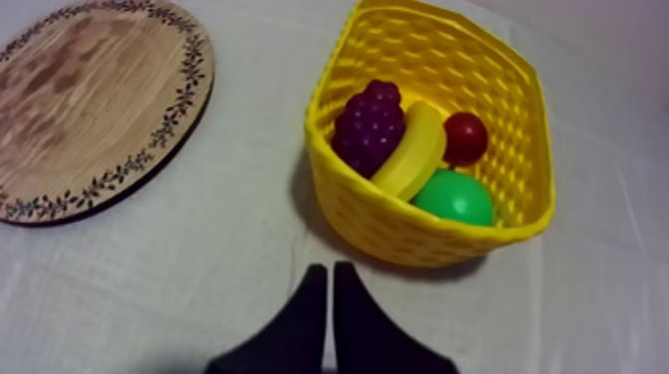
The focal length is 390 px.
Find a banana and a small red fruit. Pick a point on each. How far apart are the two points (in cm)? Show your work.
Banana: at (400, 178), depth ≈ 28.0 cm
Small red fruit: at (463, 124), depth ≈ 33.6 cm
Gap in the image plane ≈ 8.4 cm
Depth gap = 33.6 − 28.0 = 5.6 cm
Straight-line distance = √(gap in the image plane² + depth gap²) = √(8.4² + 5.6²) = 10.1 cm
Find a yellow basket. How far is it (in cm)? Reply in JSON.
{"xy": [412, 45], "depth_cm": 34.8}
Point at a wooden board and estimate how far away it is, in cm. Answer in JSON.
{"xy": [108, 67], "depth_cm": 32.6}
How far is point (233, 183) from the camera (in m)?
0.30
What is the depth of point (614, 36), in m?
0.51
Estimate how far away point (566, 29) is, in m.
0.53
